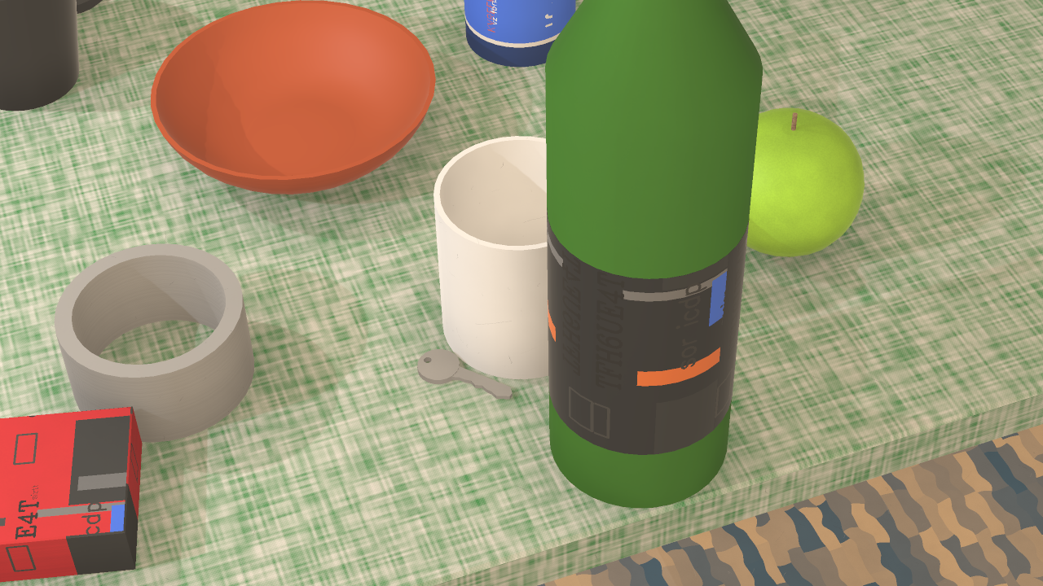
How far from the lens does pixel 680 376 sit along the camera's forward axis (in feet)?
2.68

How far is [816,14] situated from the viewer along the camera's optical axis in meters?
1.15

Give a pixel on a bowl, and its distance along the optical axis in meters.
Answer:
[293, 95], 1.097 meters

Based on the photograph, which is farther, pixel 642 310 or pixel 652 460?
pixel 652 460

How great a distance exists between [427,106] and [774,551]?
0.73 m

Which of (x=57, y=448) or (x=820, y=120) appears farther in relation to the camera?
(x=820, y=120)

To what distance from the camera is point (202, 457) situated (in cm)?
90.6

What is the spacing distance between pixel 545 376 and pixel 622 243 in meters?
0.20

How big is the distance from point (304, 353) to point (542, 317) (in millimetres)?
133

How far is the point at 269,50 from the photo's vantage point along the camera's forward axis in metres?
1.10

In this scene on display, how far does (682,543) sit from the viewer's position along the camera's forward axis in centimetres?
162.1

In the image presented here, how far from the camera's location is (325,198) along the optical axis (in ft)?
3.40

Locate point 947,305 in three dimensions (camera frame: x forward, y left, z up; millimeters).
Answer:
(970, -225, -7)

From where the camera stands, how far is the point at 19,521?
843 millimetres

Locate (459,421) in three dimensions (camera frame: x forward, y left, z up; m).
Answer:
(0.920, 0.031, -0.064)

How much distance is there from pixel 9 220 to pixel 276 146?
0.511ft

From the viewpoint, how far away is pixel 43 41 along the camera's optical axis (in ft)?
3.49

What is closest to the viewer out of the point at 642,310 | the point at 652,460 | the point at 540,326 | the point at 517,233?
the point at 642,310
